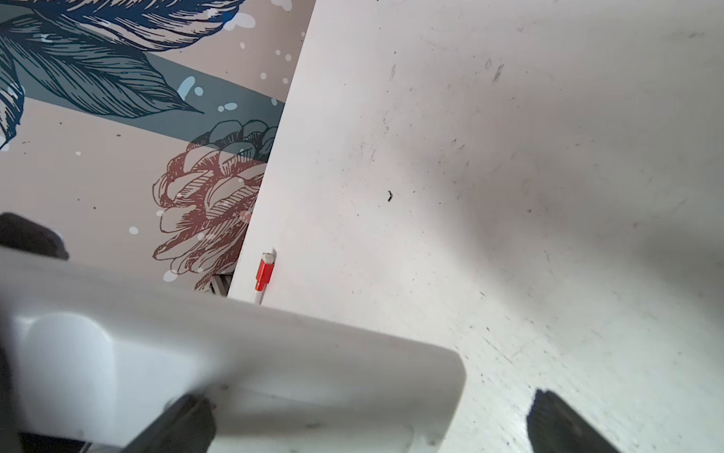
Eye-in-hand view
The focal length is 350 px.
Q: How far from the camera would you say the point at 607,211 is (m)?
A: It's 0.155 m away.
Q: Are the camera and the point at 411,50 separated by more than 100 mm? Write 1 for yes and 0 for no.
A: 1
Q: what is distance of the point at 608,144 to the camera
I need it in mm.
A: Somewhere near 157 mm.
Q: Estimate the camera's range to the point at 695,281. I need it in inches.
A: I'd say 5.1 in.
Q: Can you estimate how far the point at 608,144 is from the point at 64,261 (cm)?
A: The distance is about 20.6 cm.
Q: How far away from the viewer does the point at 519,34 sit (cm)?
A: Estimated at 19.6 cm.
